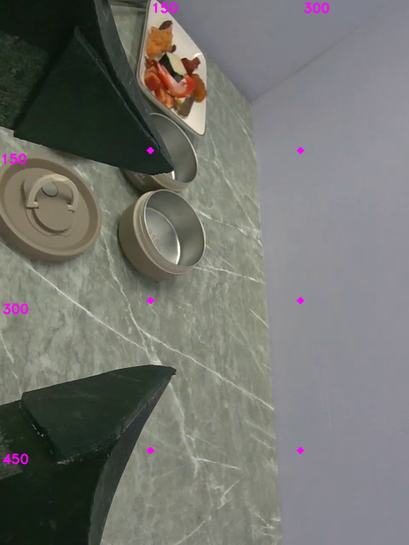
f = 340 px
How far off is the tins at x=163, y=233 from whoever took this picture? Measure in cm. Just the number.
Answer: 48.5
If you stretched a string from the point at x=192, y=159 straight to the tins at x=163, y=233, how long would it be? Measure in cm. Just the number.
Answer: 13.1
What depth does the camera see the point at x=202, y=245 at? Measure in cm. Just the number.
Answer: 47.5
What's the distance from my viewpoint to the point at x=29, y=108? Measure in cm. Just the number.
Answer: 9.4
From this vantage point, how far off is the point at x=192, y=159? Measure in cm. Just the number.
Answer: 51.9
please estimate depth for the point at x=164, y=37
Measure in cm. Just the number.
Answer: 57.9
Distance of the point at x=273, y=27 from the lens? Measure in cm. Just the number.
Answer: 76.8
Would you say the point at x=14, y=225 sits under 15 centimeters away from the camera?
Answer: Nope.
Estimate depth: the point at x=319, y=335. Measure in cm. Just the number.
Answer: 58.3
